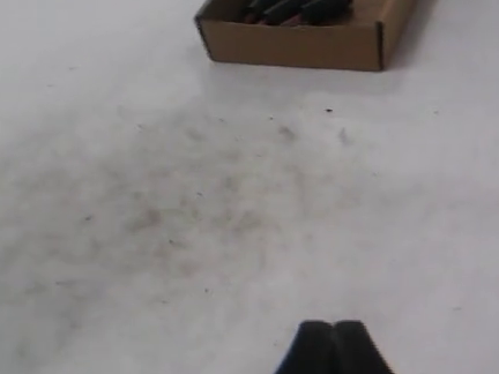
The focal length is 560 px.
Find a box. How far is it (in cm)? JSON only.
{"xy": [298, 47], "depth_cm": 42.2}
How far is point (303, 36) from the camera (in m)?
0.415
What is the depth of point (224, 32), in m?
0.434
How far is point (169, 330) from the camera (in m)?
0.291
